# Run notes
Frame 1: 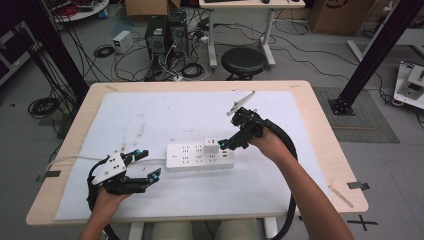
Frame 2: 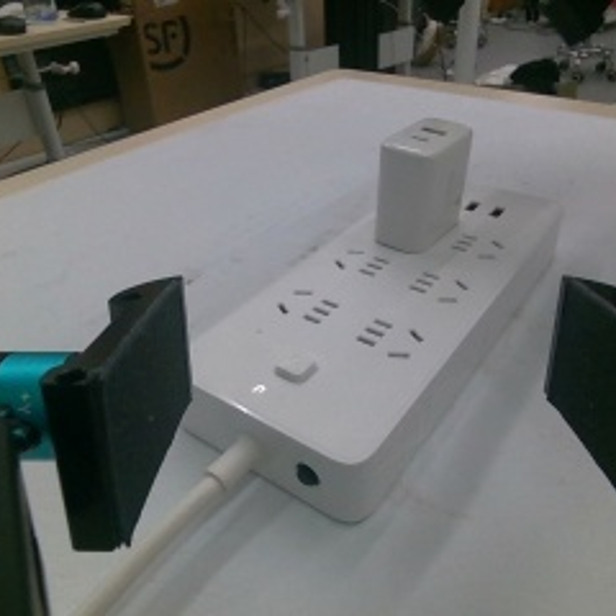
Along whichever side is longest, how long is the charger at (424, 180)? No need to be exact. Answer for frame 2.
6 cm.

